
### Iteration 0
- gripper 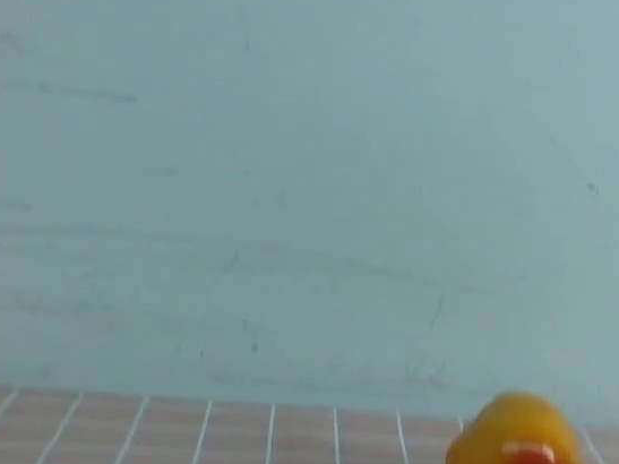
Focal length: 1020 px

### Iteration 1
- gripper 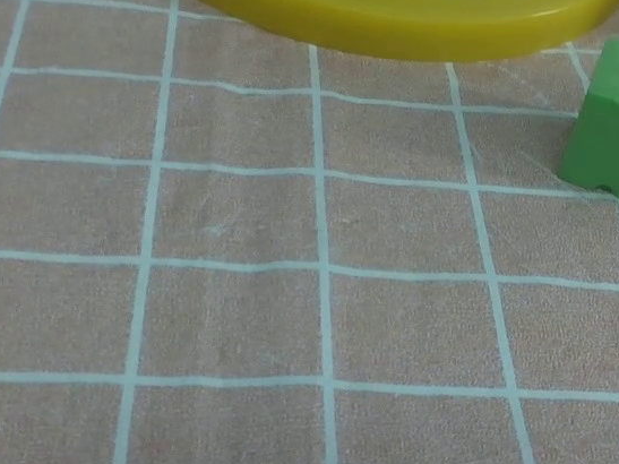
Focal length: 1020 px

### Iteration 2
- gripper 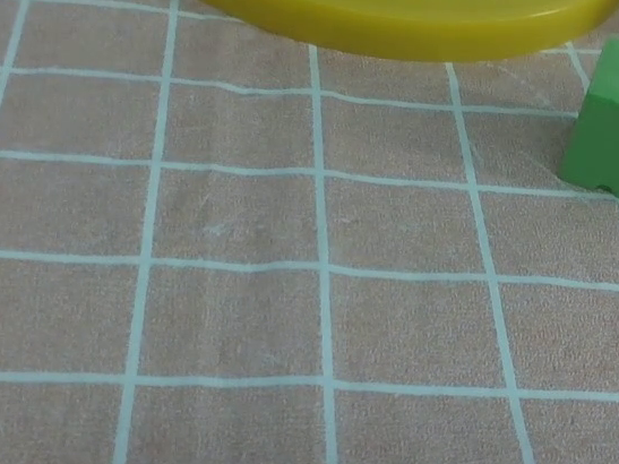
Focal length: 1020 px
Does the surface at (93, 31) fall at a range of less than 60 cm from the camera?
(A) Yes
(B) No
A
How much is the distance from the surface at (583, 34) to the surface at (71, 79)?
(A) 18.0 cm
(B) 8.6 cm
A
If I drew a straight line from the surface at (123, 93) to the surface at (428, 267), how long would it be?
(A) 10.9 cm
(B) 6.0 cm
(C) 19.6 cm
A
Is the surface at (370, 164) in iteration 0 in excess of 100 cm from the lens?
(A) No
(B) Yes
A
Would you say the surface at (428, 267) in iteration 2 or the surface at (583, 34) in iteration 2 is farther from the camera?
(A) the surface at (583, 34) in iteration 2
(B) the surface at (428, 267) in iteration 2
A
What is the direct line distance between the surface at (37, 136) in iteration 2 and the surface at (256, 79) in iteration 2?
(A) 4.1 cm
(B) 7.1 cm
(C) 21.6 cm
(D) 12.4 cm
B
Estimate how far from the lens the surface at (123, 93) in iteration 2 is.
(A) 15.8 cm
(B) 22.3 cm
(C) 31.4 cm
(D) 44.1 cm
C
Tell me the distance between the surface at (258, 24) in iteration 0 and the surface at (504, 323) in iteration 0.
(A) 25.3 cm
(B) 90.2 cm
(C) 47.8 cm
A
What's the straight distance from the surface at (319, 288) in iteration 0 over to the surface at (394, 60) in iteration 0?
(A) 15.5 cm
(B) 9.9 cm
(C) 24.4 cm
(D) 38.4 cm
A
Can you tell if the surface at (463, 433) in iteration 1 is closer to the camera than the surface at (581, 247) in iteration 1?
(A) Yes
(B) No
A
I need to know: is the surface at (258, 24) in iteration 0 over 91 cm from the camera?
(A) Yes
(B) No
B
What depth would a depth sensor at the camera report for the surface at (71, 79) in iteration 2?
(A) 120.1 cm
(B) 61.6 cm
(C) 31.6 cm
C
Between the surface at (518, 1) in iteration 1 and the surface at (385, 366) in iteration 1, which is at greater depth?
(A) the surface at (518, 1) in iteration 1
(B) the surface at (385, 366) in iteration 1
A
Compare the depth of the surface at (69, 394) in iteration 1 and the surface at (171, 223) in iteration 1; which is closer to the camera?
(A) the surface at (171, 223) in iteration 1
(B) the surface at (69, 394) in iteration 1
B
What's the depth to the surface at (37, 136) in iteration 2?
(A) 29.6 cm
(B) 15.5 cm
A
